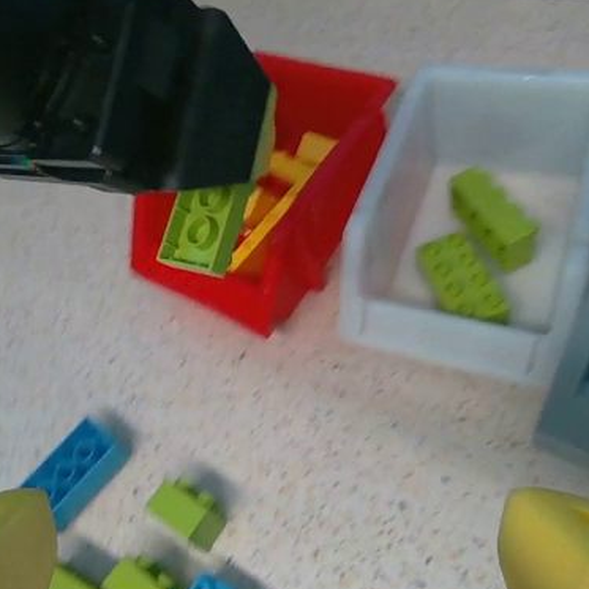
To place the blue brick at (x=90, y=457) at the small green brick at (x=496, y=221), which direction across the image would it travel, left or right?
right

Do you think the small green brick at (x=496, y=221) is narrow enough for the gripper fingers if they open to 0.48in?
no

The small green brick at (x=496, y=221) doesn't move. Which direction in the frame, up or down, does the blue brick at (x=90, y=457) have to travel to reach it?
up

